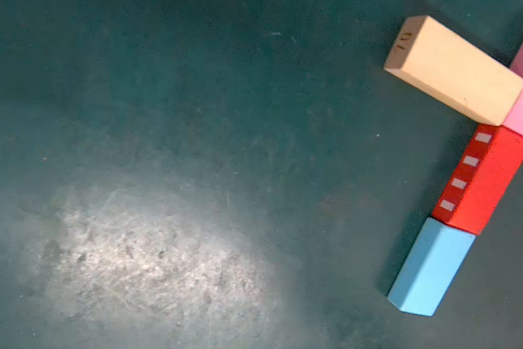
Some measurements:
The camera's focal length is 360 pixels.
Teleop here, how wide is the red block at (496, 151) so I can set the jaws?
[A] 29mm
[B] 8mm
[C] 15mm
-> A
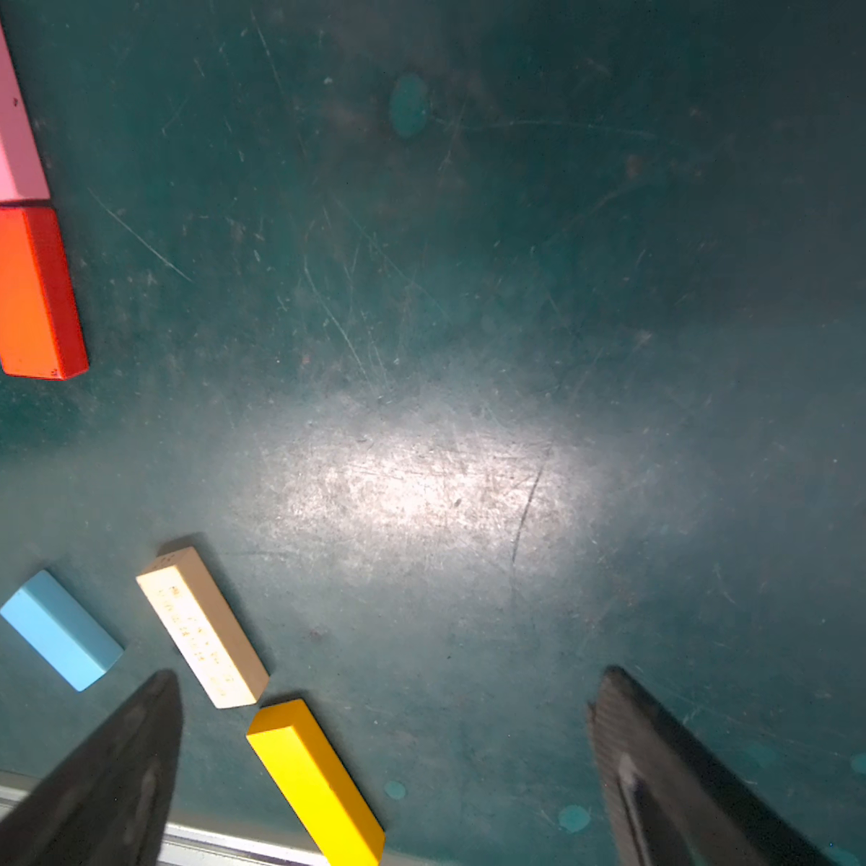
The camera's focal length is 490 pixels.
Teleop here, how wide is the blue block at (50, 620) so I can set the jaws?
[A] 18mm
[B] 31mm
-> B
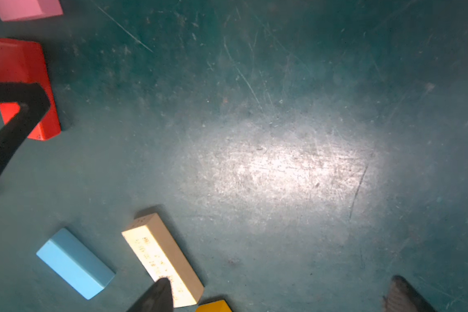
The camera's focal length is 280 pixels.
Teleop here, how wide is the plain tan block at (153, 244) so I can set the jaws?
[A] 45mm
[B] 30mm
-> B
